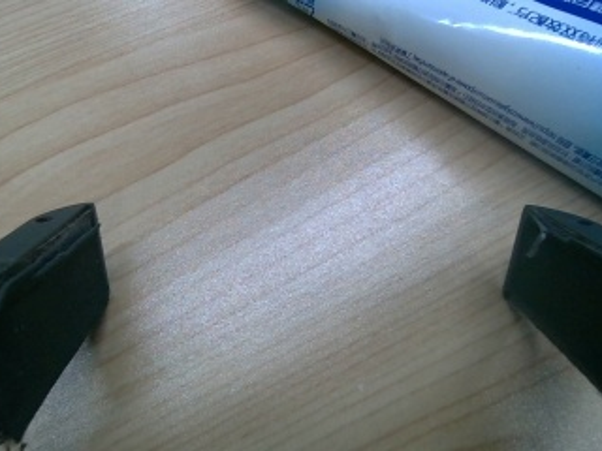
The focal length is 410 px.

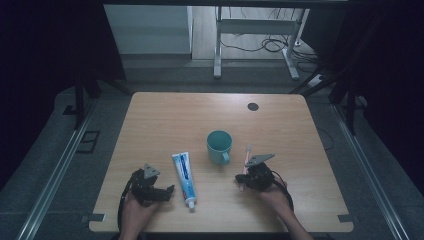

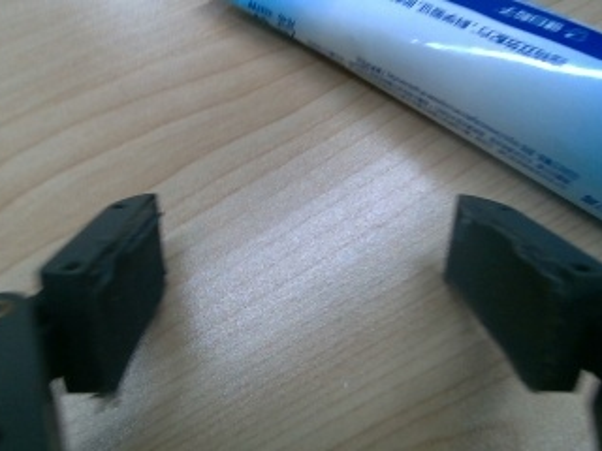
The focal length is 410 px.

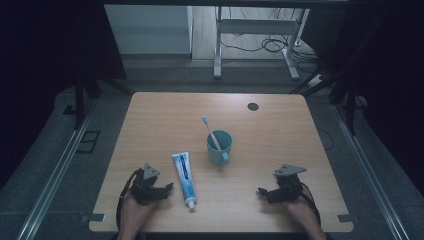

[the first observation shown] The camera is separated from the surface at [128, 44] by 4.9 inches.
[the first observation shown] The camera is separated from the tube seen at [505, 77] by 4.0 inches.
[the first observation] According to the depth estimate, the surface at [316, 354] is 3.7 inches from the camera.
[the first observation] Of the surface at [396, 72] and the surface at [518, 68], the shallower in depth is the surface at [518, 68].
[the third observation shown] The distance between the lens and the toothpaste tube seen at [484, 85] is 4.2 inches.
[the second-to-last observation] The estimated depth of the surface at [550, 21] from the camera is 4.2 inches.
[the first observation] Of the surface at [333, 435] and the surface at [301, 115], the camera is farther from the surface at [301, 115].
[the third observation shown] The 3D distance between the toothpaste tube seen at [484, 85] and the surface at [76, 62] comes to 4.9 inches.
